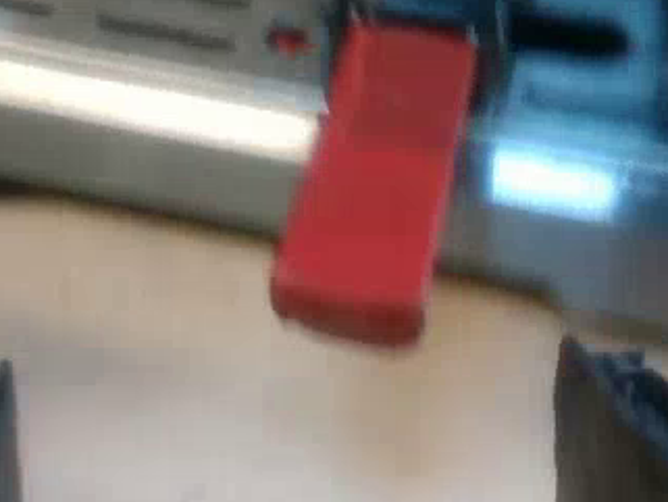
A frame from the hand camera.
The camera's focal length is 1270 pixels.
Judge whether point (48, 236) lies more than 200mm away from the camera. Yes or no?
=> Yes
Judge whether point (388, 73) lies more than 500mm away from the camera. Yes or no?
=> No
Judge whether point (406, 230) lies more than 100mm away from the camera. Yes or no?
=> Yes
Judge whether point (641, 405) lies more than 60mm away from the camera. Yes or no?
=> Yes
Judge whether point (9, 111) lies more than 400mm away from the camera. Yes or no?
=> No
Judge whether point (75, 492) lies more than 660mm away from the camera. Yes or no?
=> No
